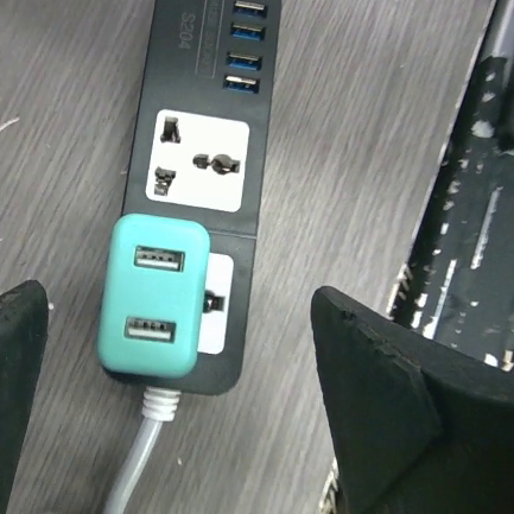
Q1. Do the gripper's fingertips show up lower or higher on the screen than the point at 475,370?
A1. higher

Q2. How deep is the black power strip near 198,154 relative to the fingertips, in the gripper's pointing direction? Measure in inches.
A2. approximately 2.2 in

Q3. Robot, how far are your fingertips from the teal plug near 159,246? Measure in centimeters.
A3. approximately 2.4 cm

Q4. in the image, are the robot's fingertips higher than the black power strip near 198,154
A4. no

